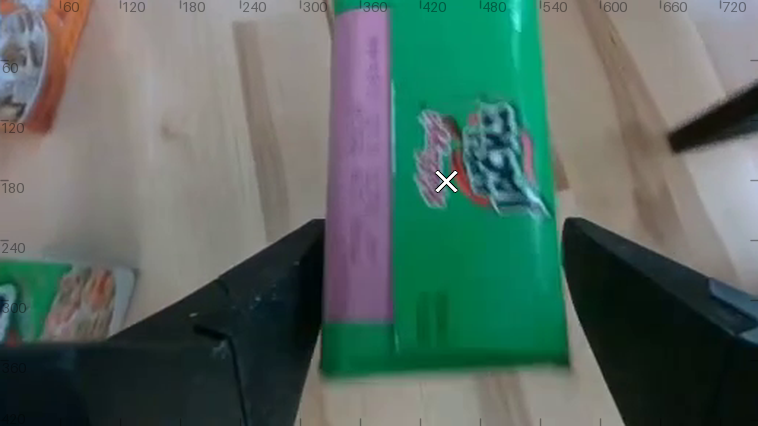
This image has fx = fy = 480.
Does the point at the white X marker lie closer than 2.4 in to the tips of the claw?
yes
